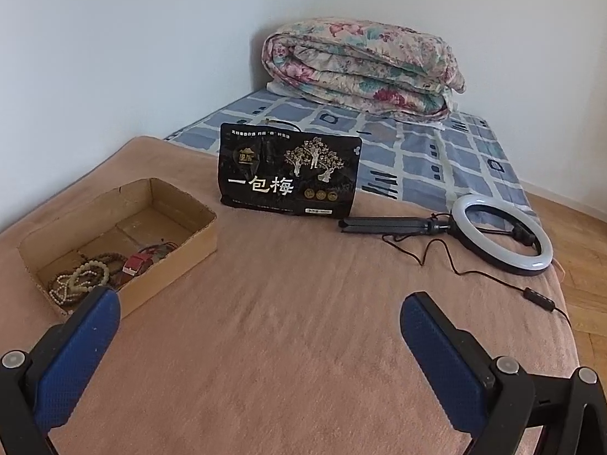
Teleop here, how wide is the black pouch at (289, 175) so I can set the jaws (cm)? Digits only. 15
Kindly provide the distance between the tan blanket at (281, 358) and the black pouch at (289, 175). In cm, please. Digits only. 31
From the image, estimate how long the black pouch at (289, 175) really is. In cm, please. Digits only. 24
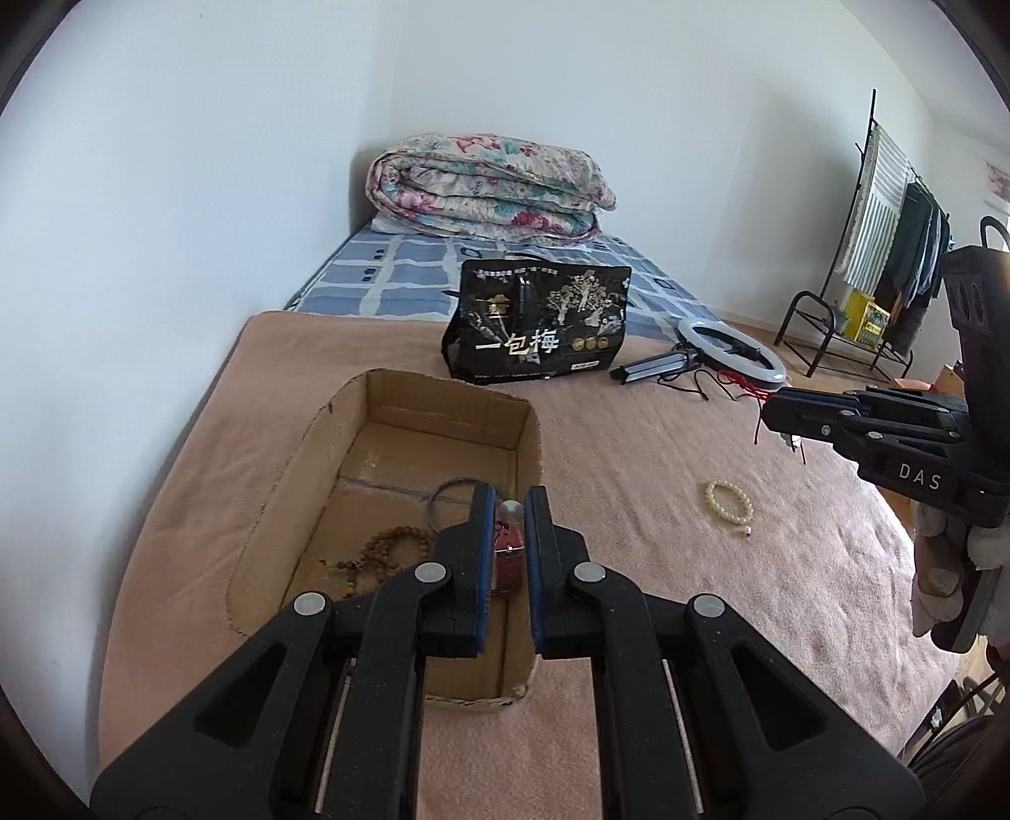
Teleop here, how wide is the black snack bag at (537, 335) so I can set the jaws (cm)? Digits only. 15
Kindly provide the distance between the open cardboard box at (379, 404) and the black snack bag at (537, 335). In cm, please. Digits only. 21
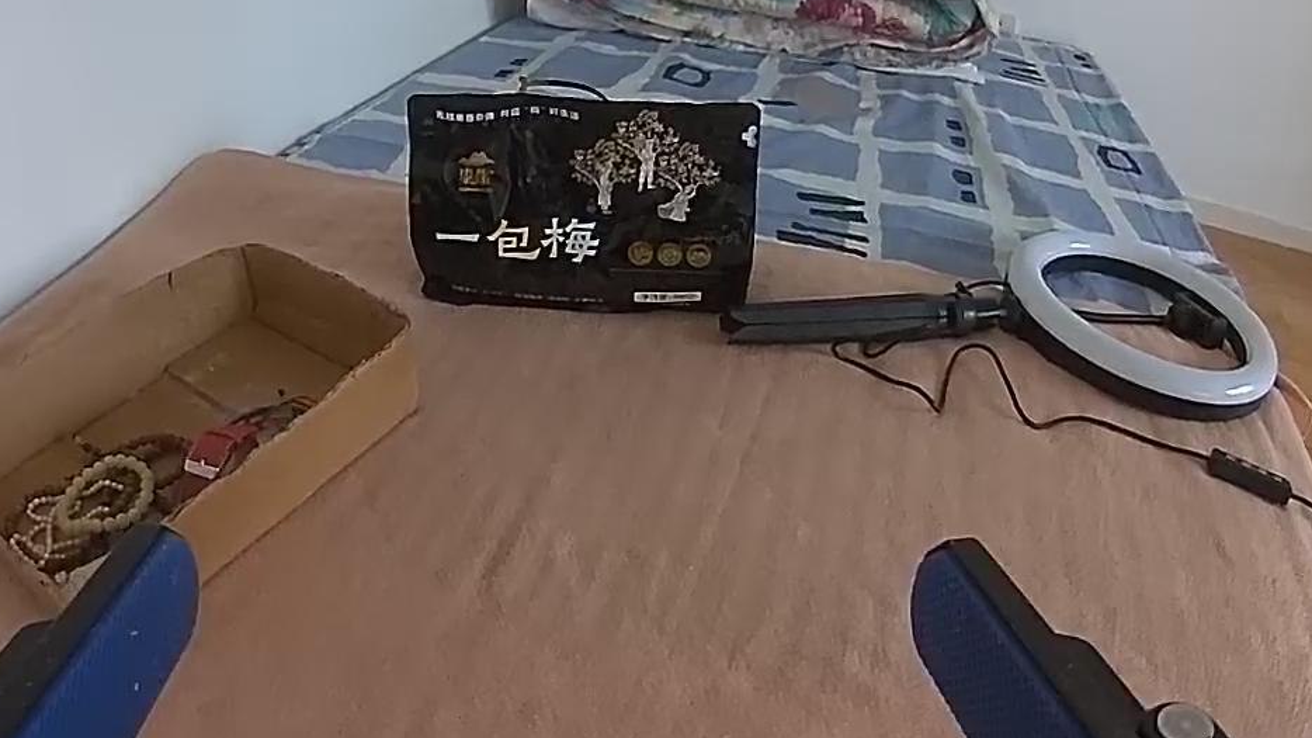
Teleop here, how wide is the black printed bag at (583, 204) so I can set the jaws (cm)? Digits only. 15
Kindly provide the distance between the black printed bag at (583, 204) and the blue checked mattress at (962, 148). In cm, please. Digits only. 58
